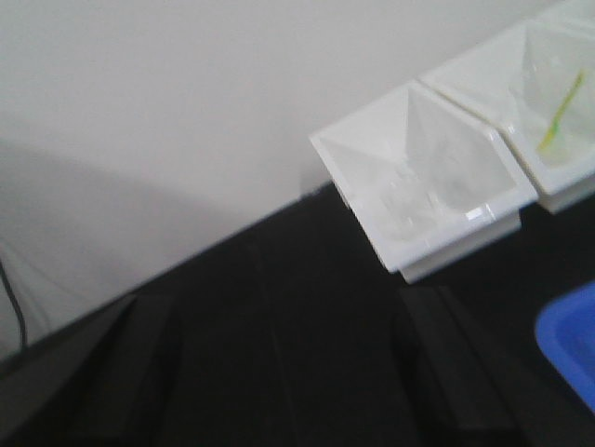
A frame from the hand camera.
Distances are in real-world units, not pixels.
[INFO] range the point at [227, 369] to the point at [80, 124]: 36.7 centimetres
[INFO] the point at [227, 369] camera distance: 54.9 centimetres
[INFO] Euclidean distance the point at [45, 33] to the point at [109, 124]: 12.6 centimetres
